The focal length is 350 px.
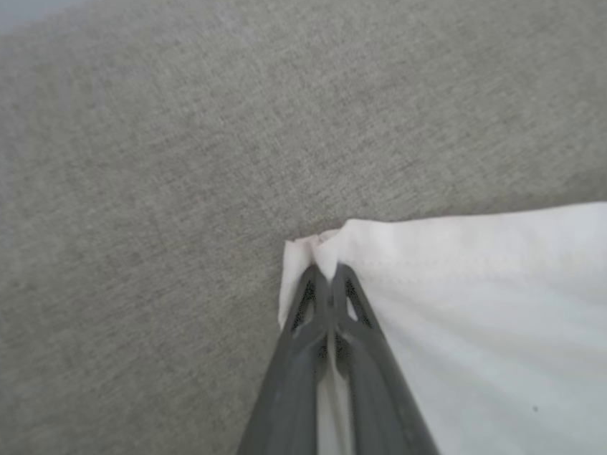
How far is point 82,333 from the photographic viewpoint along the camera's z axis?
96mm

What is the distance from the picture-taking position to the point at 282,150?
108mm

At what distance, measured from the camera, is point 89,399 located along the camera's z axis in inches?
3.69

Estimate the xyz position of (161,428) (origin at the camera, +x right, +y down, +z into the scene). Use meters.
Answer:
(-0.036, 0.052, 0.095)

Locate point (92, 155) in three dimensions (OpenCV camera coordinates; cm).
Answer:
(-6.0, -2.1, 10.6)

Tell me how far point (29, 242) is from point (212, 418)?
69mm

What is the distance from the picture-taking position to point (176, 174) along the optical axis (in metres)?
0.105

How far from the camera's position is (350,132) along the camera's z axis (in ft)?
0.359

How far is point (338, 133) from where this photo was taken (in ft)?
0.358

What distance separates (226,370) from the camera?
0.098 meters

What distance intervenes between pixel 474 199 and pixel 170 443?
0.109 meters

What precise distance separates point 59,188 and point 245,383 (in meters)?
0.075

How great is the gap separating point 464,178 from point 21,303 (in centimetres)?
13.0

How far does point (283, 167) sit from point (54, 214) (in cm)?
6.4

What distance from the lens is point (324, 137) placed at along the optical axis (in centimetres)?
10.9

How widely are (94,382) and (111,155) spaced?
6.1cm

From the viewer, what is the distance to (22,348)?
0.096 metres

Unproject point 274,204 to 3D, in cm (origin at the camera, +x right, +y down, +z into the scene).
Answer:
(-0.8, -0.7, 10.5)
